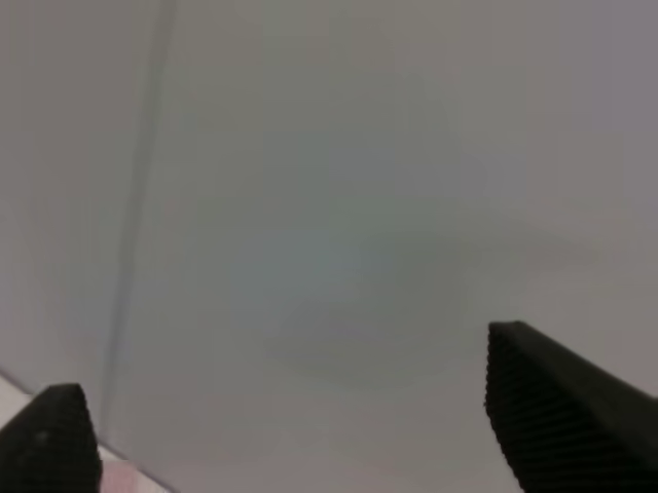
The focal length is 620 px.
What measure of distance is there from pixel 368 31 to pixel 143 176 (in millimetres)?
193

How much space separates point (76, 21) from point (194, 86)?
102 millimetres

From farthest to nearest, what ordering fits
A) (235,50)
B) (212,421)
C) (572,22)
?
(212,421)
(235,50)
(572,22)

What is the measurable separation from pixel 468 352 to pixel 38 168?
0.35 m

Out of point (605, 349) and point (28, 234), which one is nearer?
point (605, 349)

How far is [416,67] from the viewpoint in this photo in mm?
323

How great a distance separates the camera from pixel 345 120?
351 mm

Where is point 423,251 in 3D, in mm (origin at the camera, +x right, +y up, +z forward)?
(55, 0, 353)

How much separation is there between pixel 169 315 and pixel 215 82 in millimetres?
179

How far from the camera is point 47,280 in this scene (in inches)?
20.25

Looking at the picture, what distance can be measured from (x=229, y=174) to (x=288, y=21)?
4.03 inches

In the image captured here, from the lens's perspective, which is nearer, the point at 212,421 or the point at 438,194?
the point at 438,194

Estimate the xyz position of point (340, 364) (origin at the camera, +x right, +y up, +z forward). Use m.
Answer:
(0.010, -0.074, 0.405)

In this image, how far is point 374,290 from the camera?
376 mm

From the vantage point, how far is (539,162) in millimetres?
309

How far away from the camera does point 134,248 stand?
1.504 feet

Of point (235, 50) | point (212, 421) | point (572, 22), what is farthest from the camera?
point (212, 421)

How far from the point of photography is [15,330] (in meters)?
0.56

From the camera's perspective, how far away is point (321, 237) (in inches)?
15.04

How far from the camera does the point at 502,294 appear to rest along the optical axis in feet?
1.11

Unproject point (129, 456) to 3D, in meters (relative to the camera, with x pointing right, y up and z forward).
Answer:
(-0.172, -0.180, 0.546)

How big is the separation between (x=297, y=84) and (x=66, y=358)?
0.33m

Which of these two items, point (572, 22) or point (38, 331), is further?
point (38, 331)
